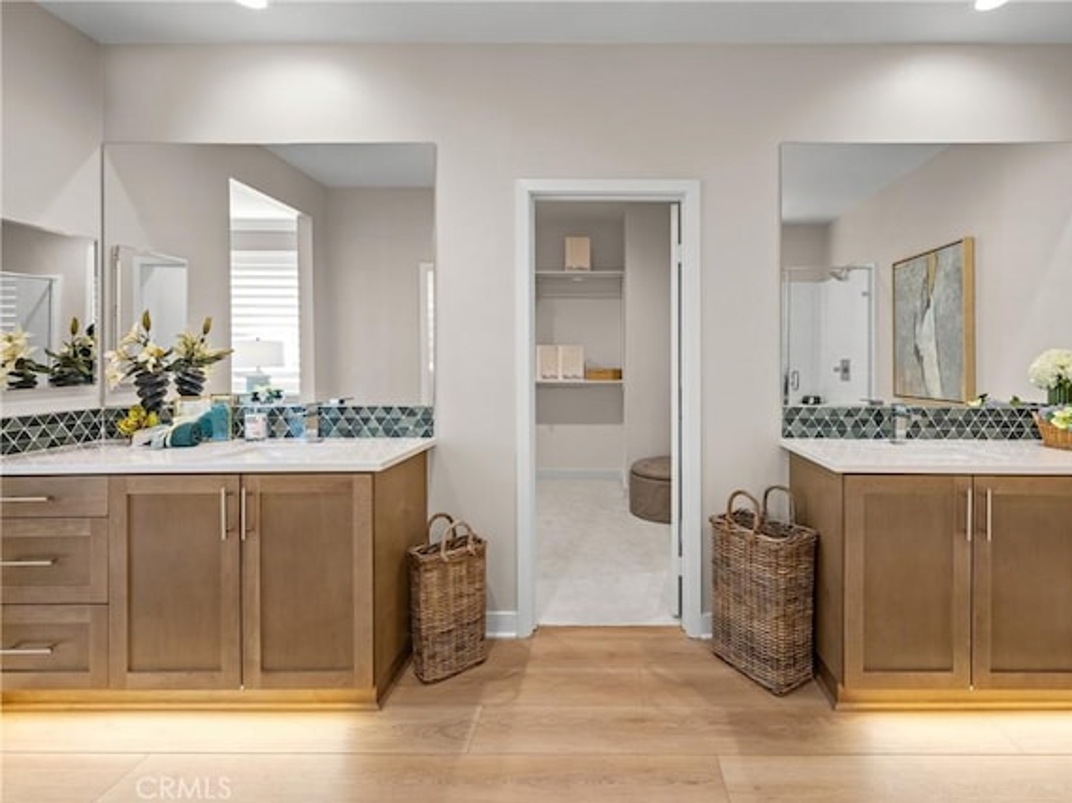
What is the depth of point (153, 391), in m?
2.816
